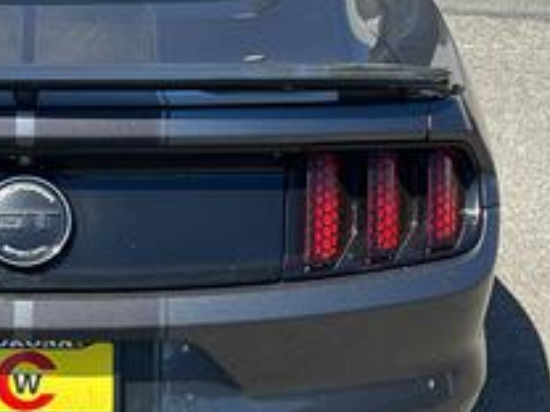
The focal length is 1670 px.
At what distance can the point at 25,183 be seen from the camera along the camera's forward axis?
3029mm

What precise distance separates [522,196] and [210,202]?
290 cm

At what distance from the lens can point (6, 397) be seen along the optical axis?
305cm

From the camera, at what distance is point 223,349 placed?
10.2ft

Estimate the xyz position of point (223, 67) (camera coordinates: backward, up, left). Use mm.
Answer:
(-3087, 256, 95)

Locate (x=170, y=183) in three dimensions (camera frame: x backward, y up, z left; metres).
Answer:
(-3.09, 0.04, 0.19)

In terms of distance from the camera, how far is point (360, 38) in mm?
3532

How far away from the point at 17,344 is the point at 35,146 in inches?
14.4

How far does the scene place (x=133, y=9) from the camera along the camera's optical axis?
3469 mm

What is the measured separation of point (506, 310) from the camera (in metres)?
5.00

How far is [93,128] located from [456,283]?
31.2 inches

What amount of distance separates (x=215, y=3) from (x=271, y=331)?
0.80 meters

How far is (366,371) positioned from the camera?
3.24m

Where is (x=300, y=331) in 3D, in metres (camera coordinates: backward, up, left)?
(-3.14, -0.23, -0.05)

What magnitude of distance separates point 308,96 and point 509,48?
443cm

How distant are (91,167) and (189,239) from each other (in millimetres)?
226

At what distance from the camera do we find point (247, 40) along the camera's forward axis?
11.1 ft

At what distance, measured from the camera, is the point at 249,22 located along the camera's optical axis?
3474 millimetres
